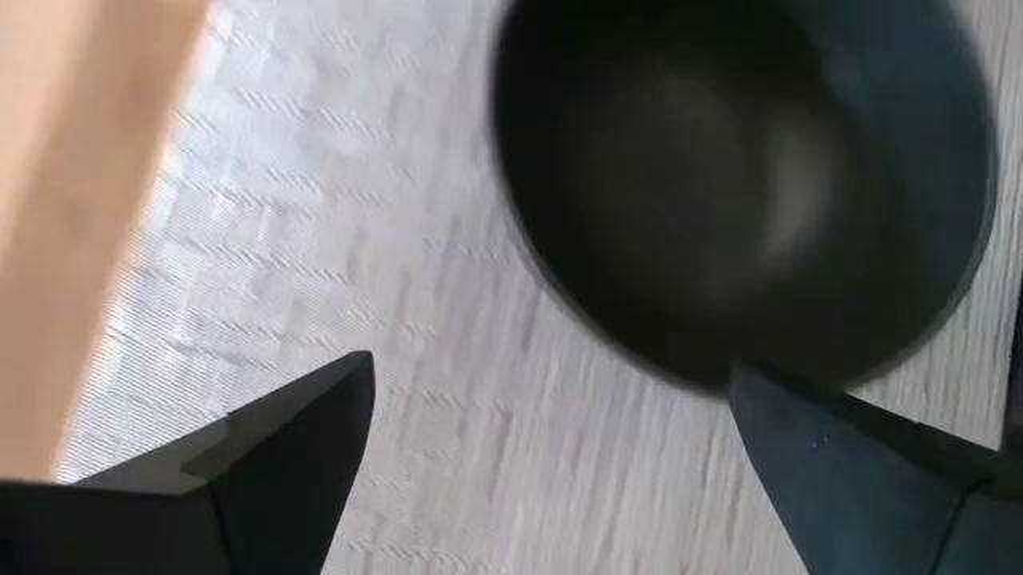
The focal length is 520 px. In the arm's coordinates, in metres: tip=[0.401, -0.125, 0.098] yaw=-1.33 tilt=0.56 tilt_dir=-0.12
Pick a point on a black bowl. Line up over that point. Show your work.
Black bowl: pixel (747, 154)
Spot straight below the gripper: (493, 382)
Offset right in the picture ≈ 0.090 m
Offset up in the picture ≈ 0.084 m
Picture right, in the arm's axes = (cos(yaw), sin(yaw)) = (cos(-1.33), sin(-1.33)) = (0.238, -0.971)
Picture up, in the arm's axes = (-sin(yaw), cos(yaw)) = (0.971, 0.238)
Move = offset right × picture right + offset up × picture up = 0.090 × (0.238, -0.971) + 0.084 × (0.971, 0.238) = (0.103, -0.067) m
Target = tip + move = (0.401, -0.125) + (0.103, -0.067) = (0.504, -0.192) m
Length of the move = √(0.103² + (-0.067)²) = 0.123 m
Lined up before moving (within 0.02 m)? 0.123 ≥ 0.02, so no
